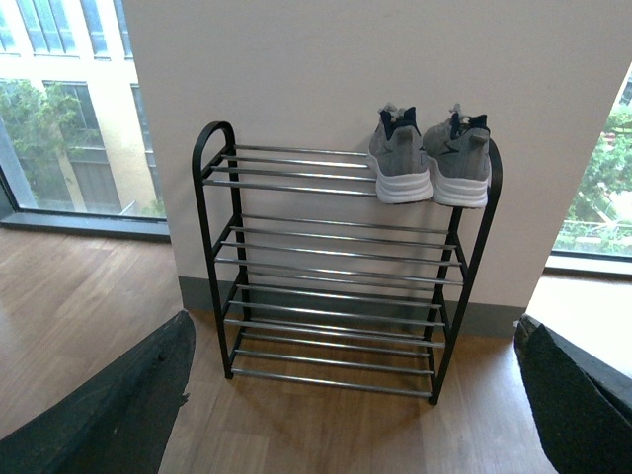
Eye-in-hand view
In this image, the depth of the rack at (215, 247) is roughly 78.8 centimetres.
The distance between the lens and pixel (443, 392) is 87.6 centimetres.
The distance from the camera to pixel (271, 320) is 101.3 centimetres.
Looking through the camera, pixel (400, 252) is about 90.9 centimetres away.
